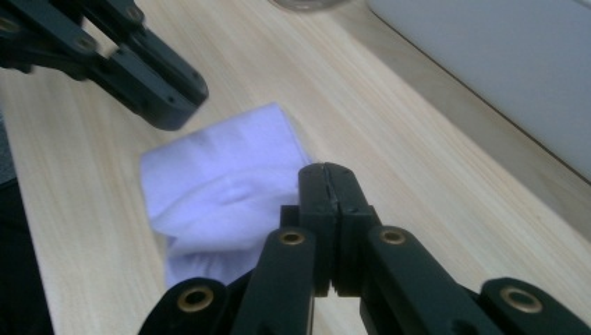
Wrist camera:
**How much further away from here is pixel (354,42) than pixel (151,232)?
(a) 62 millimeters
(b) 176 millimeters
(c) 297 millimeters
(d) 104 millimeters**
(a) 62 millimeters

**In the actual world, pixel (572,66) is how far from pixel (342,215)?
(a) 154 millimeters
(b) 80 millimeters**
(a) 154 millimeters

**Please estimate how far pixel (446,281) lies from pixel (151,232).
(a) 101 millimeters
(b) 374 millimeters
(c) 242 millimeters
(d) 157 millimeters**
(d) 157 millimeters

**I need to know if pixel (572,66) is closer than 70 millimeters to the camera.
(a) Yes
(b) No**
(b) No

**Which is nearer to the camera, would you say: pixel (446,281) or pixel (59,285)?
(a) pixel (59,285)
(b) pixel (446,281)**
(b) pixel (446,281)

